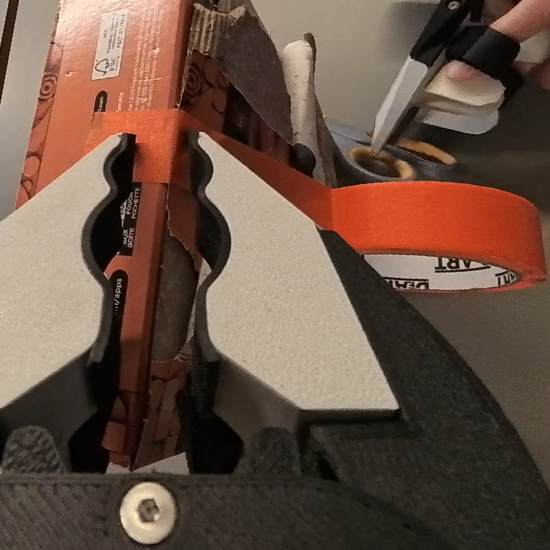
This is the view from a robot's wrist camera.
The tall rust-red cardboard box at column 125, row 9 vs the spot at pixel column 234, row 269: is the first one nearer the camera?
no
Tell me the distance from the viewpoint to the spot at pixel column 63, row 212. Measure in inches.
The camera sees the spot at pixel column 63, row 212 at a depth of 3.6 inches.
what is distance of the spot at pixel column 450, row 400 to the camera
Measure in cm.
In this image, the depth of the spot at pixel column 450, row 400 is roughly 7.6 centimetres.
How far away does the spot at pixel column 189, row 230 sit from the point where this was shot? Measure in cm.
From where the picture was taken, the spot at pixel column 189, row 230 is about 14.8 centimetres away.
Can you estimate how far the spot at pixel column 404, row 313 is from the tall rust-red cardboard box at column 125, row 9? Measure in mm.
The straight-line distance between the tall rust-red cardboard box at column 125, row 9 and the spot at pixel column 404, row 313 is 141 millimetres.
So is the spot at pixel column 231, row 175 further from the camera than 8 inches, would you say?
no
